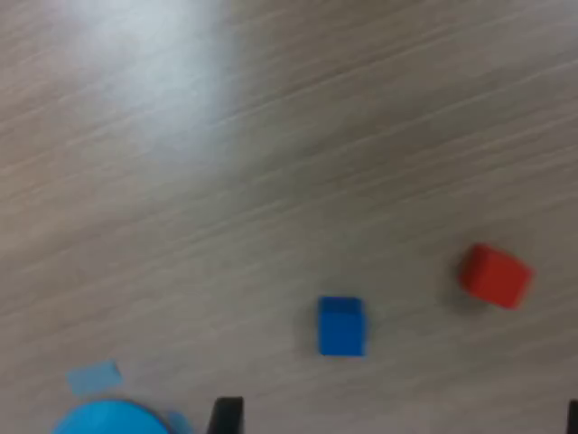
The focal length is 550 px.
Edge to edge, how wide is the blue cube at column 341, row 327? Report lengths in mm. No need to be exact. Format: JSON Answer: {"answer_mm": 26}
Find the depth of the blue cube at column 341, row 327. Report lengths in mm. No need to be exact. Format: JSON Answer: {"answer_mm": 305}
